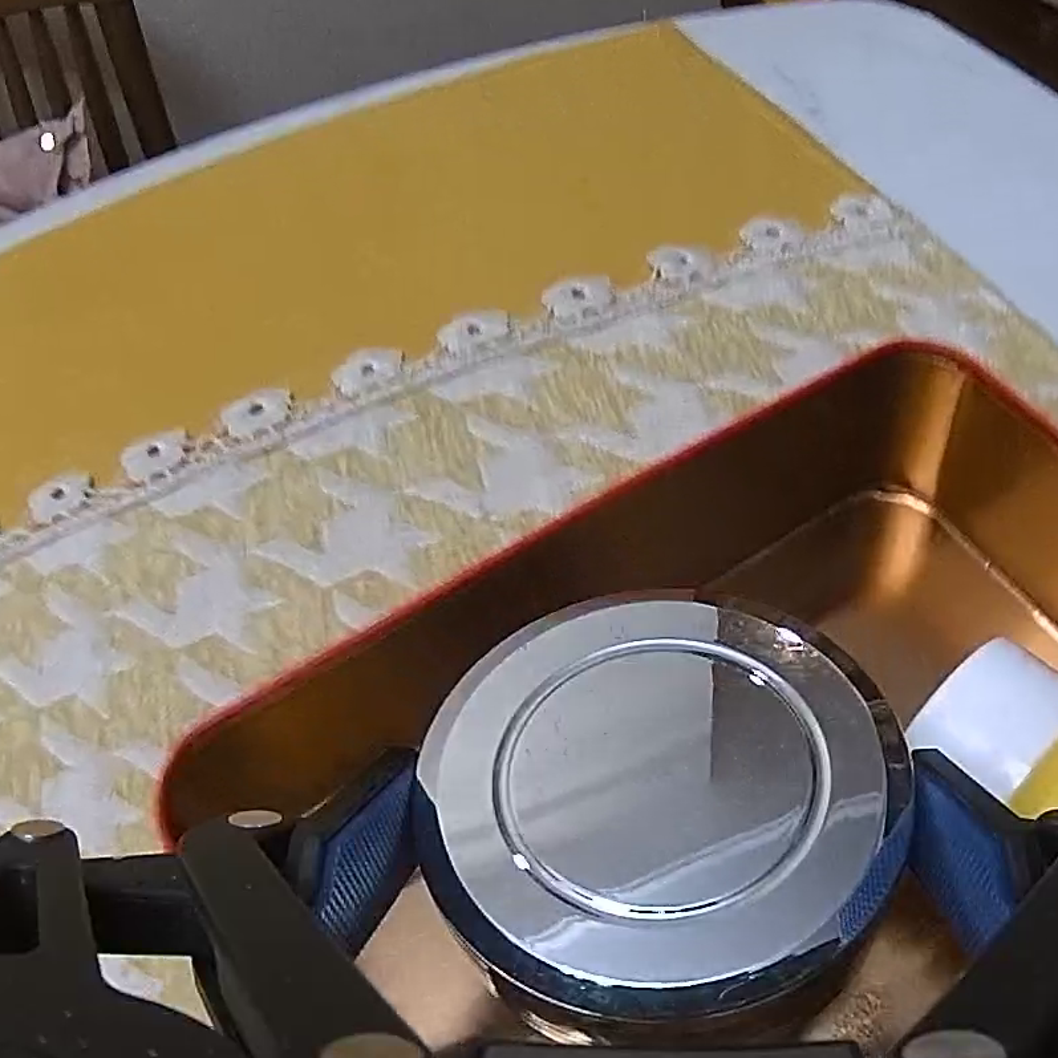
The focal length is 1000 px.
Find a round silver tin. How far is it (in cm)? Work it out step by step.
Position in the image: (661, 815)
Opposite edges: (418, 809), (911, 809)
Size in the image = 911 - 418 = 493 px
Physical size: about 7.1 cm
Depth = focal length * physical size / size in the image = 1000 * 7.1 / 493 = 14.4 cm
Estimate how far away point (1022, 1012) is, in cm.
6.4
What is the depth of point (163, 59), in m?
0.899
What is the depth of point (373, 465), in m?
0.272
